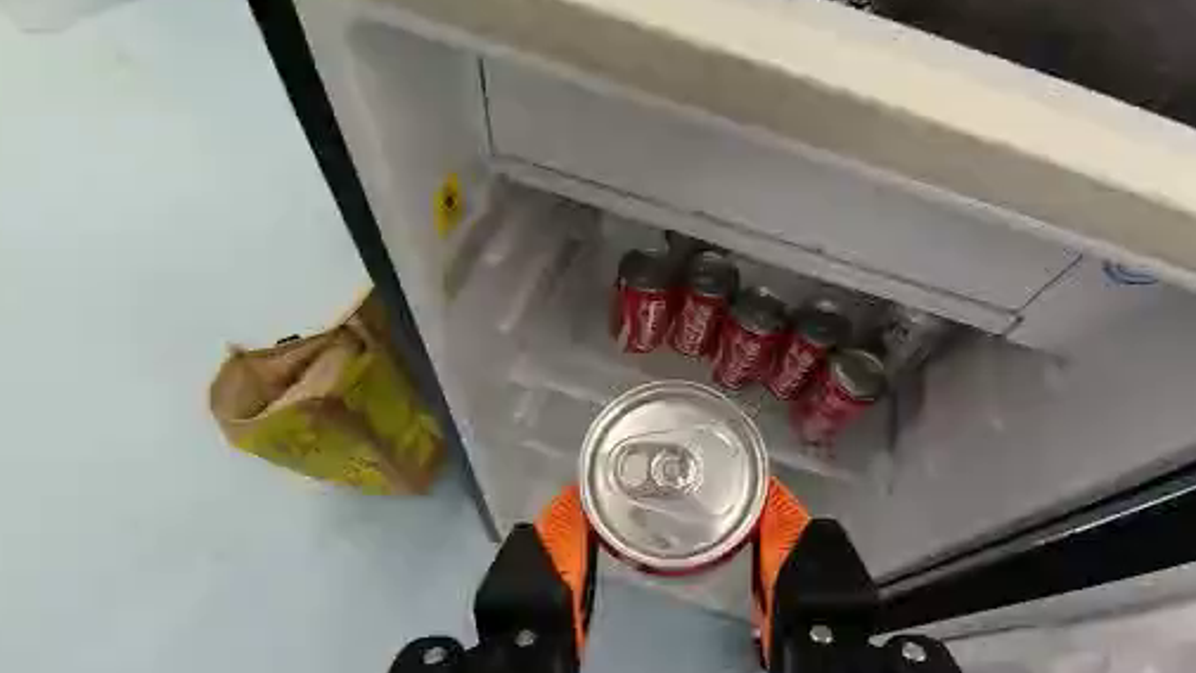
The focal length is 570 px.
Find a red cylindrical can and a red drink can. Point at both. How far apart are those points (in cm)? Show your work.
Red cylindrical can: pixel (711, 276), depth ≈ 52.7 cm
Red drink can: pixel (642, 280), depth ≈ 51.4 cm
Difference in the image plane ≈ 6.3 cm
Depth difference = 52.7 − 51.4 = 1.3 cm
Distance = √(difference in the image plane² + depth difference²) = √(6.3² + 1.3²) = 6.4 cm
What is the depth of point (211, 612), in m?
0.752
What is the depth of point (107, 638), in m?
0.716
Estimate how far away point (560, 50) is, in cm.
19.1
